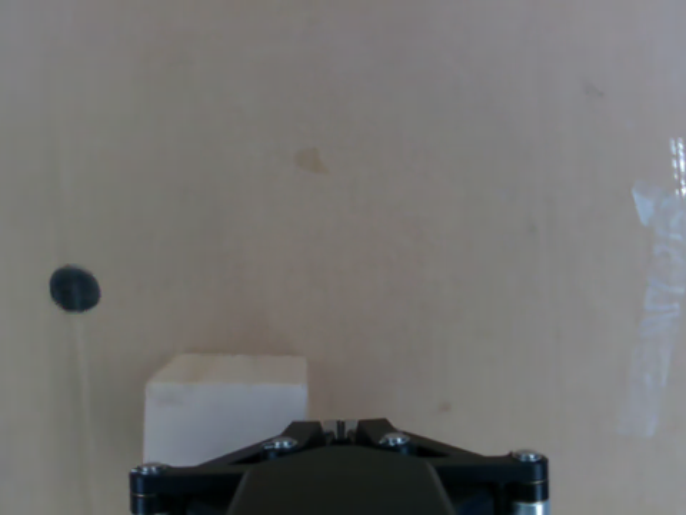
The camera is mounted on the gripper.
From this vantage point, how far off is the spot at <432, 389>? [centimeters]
30.7 cm

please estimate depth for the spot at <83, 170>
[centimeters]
29.4 cm

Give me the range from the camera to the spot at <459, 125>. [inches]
12.0 in

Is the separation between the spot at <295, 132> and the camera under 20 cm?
nope

